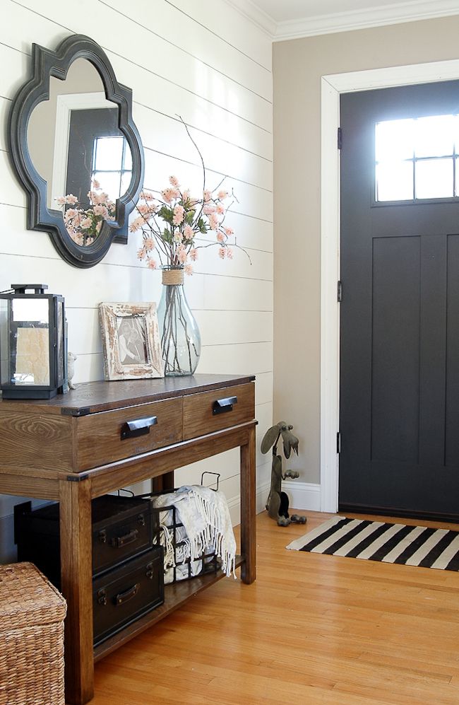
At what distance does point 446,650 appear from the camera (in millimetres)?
2336

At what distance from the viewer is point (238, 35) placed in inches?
146

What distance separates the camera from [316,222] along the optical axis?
4.03 metres

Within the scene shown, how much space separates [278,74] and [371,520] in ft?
7.76

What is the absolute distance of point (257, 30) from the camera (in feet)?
12.8

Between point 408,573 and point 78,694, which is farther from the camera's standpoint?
point 408,573

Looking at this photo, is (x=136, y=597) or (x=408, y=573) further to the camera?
(x=408, y=573)

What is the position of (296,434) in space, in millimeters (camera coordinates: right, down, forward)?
(356, 437, 4117)

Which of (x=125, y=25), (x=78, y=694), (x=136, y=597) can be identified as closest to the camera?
(x=78, y=694)

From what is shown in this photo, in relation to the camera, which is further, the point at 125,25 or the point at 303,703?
the point at 125,25

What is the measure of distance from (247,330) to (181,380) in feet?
4.16

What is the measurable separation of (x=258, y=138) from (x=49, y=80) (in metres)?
1.77

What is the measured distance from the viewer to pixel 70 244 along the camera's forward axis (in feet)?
8.14

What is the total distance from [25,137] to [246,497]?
59.3 inches

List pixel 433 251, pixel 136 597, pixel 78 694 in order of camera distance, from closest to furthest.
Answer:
pixel 78 694 → pixel 136 597 → pixel 433 251

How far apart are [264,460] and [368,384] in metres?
0.68

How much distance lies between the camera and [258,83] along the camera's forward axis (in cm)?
396

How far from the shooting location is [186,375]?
279 cm

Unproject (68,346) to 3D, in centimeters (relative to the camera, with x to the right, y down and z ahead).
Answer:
(-52, -2, 251)

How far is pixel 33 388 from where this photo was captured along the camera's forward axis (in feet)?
6.70

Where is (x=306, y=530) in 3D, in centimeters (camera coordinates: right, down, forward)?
(36, 84, 366)

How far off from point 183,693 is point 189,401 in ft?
2.77

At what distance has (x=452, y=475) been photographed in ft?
12.5
